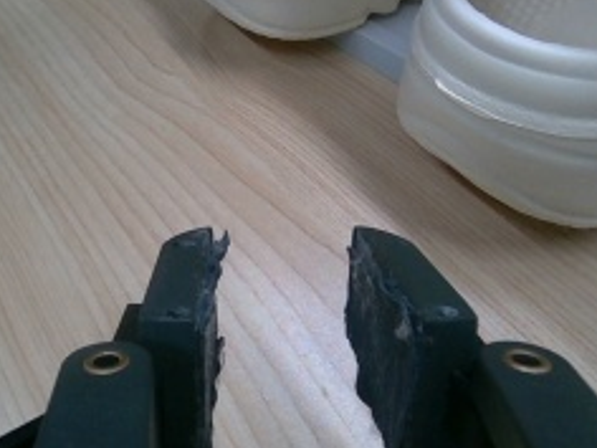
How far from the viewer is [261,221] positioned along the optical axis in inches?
7.37

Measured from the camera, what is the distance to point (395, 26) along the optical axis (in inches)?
8.86

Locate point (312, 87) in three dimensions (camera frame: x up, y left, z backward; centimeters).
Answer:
(5.4, -0.5, -22.4)

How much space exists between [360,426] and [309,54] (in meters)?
0.154

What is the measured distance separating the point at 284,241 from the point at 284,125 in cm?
5.4

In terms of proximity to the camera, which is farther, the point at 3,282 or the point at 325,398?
the point at 3,282

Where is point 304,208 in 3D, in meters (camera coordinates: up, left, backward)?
(0.005, -0.002, -0.189)

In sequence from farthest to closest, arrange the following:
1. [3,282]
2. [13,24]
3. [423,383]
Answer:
1. [13,24]
2. [3,282]
3. [423,383]

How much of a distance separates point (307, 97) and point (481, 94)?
94 mm

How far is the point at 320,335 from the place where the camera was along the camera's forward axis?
0.530ft

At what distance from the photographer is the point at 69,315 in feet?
0.561

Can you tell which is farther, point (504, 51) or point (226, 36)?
point (226, 36)

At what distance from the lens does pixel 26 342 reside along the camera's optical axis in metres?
0.166

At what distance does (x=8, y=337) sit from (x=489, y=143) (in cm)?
15.4

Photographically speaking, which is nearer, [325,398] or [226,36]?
[325,398]

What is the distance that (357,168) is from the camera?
197 millimetres

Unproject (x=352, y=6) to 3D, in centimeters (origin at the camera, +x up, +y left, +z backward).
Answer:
(8.1, -2.0, -21.2)

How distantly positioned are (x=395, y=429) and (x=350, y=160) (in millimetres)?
128

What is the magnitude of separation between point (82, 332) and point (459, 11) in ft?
0.459

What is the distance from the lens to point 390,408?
8.6cm

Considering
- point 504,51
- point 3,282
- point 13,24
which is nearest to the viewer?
point 504,51

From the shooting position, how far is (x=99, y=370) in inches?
2.63

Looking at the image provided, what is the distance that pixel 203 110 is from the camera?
0.726 ft
